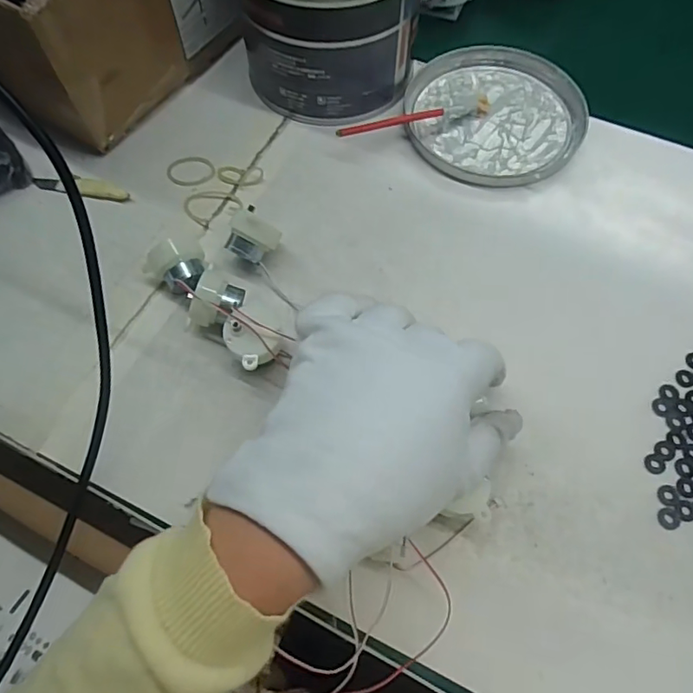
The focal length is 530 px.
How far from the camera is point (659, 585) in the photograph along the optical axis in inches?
9.99

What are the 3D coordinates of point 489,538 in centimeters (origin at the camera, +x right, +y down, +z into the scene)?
(7.2, 9.6, 26.4)

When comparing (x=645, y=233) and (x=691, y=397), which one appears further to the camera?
(x=645, y=233)

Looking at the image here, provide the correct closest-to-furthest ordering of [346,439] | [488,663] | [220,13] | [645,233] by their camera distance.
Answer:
[346,439] → [488,663] → [645,233] → [220,13]

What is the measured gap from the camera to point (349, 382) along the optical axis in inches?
8.00

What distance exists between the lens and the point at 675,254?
33.9cm

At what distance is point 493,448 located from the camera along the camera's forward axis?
0.246m

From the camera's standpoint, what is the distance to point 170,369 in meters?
0.310

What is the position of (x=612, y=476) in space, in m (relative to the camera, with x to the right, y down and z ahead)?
(0.141, 0.068, 0.278)

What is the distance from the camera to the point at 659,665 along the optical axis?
240 mm

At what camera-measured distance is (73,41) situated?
1.019 feet

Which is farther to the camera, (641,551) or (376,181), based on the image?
(376,181)

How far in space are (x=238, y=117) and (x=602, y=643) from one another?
1.302 ft

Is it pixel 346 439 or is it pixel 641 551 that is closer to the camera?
pixel 346 439

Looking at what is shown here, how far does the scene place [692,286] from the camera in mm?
329

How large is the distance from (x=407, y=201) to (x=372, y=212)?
1.03 inches

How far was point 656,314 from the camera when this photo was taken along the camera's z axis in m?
0.319

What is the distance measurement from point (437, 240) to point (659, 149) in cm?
18.1

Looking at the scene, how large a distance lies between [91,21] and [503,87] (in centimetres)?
28.9

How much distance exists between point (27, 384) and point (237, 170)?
0.636 feet

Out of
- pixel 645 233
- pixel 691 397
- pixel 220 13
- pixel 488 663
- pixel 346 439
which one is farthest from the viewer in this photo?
pixel 220 13

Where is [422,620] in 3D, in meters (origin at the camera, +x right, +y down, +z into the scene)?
(0.036, 0.130, 0.249)

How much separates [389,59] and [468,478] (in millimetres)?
303
